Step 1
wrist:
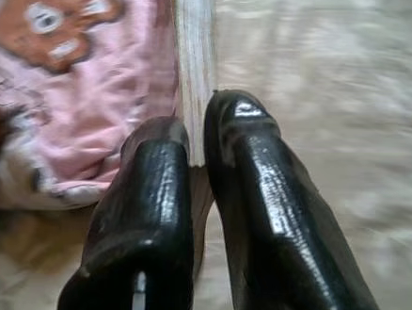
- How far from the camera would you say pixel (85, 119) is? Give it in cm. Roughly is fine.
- It's about 43cm away.
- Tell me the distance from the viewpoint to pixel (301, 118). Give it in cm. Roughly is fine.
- Somewhere near 44cm.
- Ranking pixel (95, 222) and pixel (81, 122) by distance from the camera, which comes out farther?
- That's pixel (81, 122).
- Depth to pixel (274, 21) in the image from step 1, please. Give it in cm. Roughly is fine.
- I'd say 54cm.
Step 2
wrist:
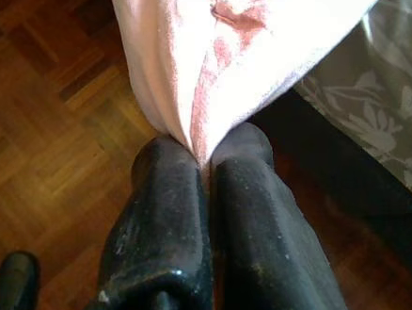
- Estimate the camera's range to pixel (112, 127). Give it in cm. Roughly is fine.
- 74cm, roughly.
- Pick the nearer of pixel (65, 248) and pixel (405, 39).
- Closer: pixel (405, 39)
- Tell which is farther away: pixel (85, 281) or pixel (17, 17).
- Looks like pixel (17, 17).
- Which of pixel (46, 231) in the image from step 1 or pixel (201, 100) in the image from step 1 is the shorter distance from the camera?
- Pretty sure it's pixel (201, 100) in the image from step 1.
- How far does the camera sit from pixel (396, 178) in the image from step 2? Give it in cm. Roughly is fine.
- Depth: 53cm.
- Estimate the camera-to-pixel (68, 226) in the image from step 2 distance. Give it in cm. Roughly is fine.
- Depth: 70cm.
